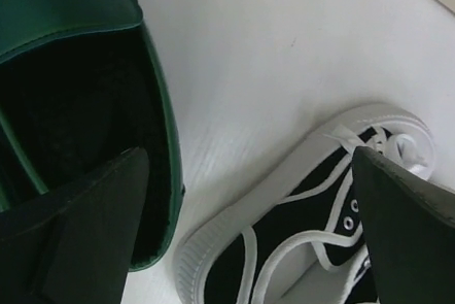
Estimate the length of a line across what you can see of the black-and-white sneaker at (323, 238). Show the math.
True size ≈ 9.6 cm
Opposite edges: (270, 175), (359, 280)
Apparent size = sqrt((359 - 270)^2 + (280 - 175)^2) = 138 px
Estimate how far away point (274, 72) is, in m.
0.323
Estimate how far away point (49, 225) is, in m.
0.080
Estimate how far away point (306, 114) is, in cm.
33.8
